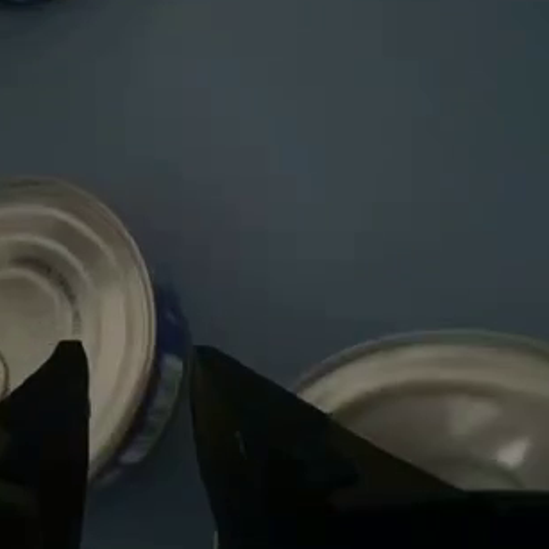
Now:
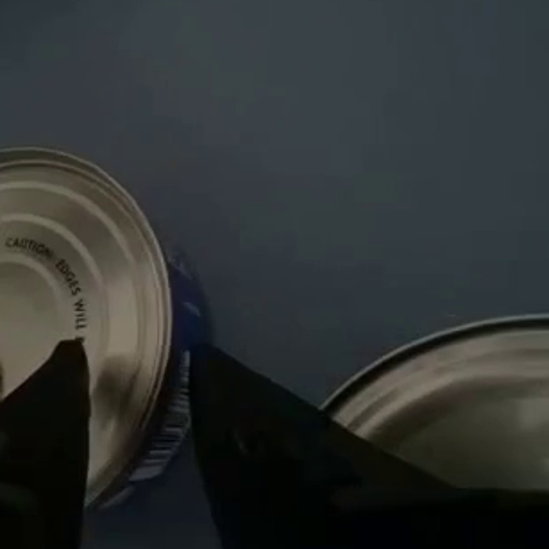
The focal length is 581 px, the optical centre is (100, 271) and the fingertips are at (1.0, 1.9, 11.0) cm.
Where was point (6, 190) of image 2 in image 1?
[11, 213]
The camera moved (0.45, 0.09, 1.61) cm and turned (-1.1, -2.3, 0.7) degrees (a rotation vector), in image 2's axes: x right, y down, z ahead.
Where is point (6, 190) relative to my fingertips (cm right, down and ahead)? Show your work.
Same point in image 1: (11, 213)
Lens distortion: small
Without the rotation = (11, 213) rotated by (1.1, 2.3, -0.7) degrees = (34, 203)
Parallax in x = 34 - 6 = 28 px
Pixels from centre = 34 - 100 = -66 px
Depth = (focal length * move right - pixels from centre * move ahead) / parallax = (581 * 0.45 - (-66) * 1.61) / 28 = (261.45 - (-106.26)) / 28 = 367.71 / 28 = 13.1 cm
Right of the camera = (x - centre x) * depth / focal length = (6 - 100) * 13.1 / 581 = -2.1 cm
Down from the camera = (y - centre y) * depth / focal length = (190 - 271) * 13.1 / 581 = -1.8 cm
Offset = (right, down, depth) - fingertips = (-2.1, -1.8, 13.1) - (1.0, 1.9, 11.0) = (-3.1, -3.7, 2.1) cm
Between the fingers? no
